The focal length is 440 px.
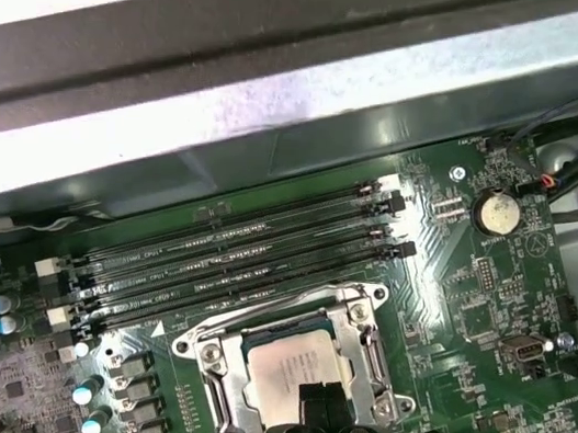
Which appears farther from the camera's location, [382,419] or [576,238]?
[576,238]

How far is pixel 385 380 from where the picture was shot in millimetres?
198

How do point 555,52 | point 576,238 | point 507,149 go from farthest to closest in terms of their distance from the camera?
point 576,238, point 507,149, point 555,52

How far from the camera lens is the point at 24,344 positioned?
0.190 metres

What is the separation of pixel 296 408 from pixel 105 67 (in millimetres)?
176

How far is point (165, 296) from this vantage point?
196 mm

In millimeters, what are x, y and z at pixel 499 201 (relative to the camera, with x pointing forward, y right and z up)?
(206, 101, 7)

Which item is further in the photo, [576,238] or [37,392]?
[576,238]

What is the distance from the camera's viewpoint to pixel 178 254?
0.196 metres

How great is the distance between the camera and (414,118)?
0.142 meters

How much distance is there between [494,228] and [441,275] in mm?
34

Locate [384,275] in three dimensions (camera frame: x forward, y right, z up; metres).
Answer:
(0.206, 0.045, -0.028)

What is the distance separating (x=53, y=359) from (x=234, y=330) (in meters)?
0.081

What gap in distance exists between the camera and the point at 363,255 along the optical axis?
20.3 cm

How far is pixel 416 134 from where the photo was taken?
0.179m

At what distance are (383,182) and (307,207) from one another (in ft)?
0.118

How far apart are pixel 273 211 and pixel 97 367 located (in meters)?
0.106

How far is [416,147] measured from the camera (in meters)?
0.203

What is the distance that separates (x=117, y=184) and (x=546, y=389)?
0.723ft

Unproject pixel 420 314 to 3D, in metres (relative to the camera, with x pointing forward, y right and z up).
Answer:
(0.207, 0.063, -0.047)

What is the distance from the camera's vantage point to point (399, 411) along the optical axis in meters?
0.202

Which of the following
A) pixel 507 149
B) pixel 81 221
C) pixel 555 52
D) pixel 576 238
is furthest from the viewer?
pixel 576 238

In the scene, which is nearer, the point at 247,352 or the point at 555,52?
the point at 555,52
